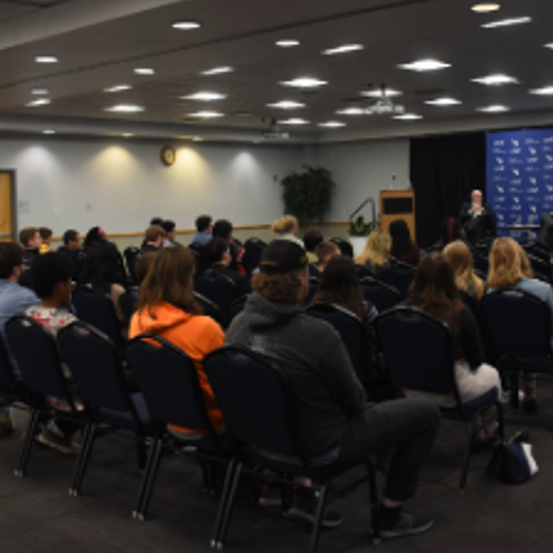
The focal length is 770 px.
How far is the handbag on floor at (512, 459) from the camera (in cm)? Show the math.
Opposite edges: (521, 430), (521, 483)
True span: about 26.0 cm
Span in the image = 483 - 430 = 53 px
Distance from the camera = focal length * true span / span in the image = 770 * 26.0 / 53 = 377.7 cm
